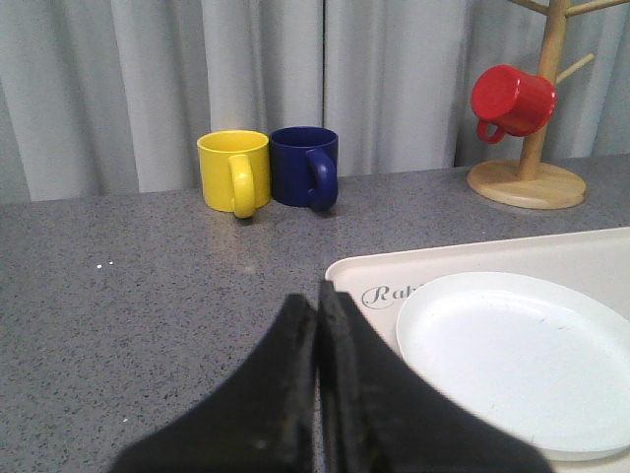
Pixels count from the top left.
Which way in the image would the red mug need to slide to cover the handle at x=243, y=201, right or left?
left

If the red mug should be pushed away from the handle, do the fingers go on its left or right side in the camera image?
left

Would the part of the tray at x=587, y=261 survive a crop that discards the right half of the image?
no

